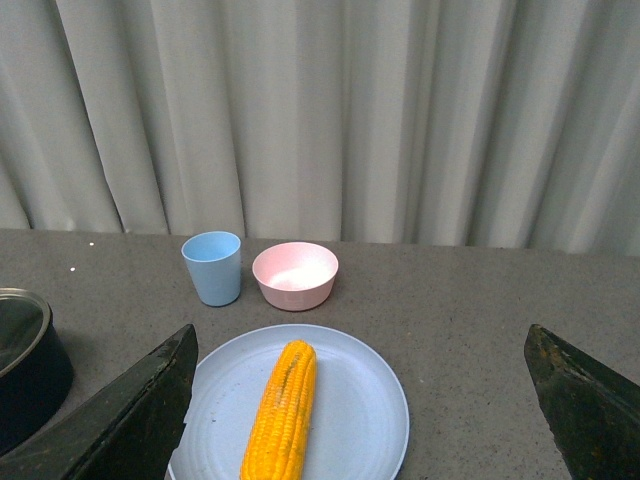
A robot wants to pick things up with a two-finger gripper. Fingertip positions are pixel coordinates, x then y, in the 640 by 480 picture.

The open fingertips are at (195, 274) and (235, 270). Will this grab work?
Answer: No

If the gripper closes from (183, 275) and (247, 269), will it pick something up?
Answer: Yes

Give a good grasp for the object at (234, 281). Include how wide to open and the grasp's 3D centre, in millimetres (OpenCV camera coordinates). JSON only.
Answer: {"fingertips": [[184, 282], [248, 267]], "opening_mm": 86, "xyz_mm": [-138, 40, 533]}

